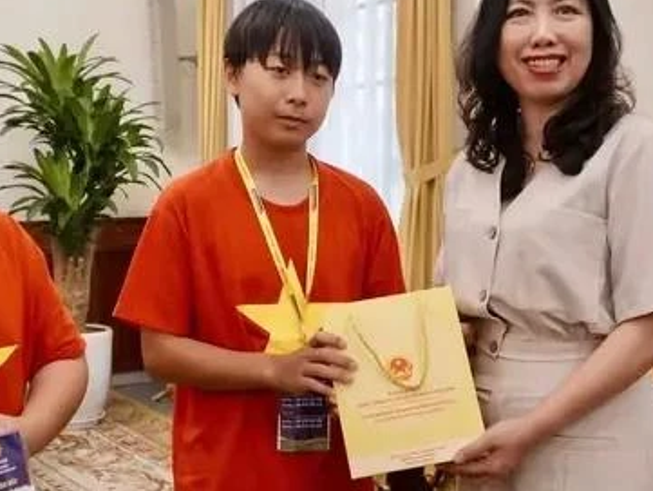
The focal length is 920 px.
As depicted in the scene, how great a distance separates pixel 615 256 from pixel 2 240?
785mm

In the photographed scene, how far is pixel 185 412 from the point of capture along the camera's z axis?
4.40 ft

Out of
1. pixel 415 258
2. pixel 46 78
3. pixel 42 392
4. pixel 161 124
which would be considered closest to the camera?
pixel 42 392

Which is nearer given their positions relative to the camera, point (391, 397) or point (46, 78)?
point (391, 397)

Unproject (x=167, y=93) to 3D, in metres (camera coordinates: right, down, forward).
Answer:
(-0.90, -0.85, 5.15)

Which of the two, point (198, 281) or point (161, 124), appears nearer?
point (198, 281)

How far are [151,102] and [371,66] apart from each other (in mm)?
1918

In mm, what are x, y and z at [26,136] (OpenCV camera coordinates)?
(-1617, -585, 4895)

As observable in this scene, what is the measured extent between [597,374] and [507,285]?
16 centimetres

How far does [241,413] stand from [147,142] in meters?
3.73

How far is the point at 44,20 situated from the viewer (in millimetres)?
4892

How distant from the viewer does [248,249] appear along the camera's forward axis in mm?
1290

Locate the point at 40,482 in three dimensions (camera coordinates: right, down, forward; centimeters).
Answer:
(-111, 92, 353)

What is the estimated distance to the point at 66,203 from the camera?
4308mm

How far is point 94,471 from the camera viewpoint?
3.68 m

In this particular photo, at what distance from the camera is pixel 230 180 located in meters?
1.34

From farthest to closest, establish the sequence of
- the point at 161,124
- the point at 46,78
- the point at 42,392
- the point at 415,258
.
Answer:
the point at 161,124
the point at 46,78
the point at 415,258
the point at 42,392

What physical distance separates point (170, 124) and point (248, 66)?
400 centimetres

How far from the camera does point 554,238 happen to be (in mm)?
1189

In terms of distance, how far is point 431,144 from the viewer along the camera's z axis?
330 cm

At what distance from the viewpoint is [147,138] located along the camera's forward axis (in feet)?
15.3

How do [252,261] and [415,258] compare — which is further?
[415,258]

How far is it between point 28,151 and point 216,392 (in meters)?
3.97
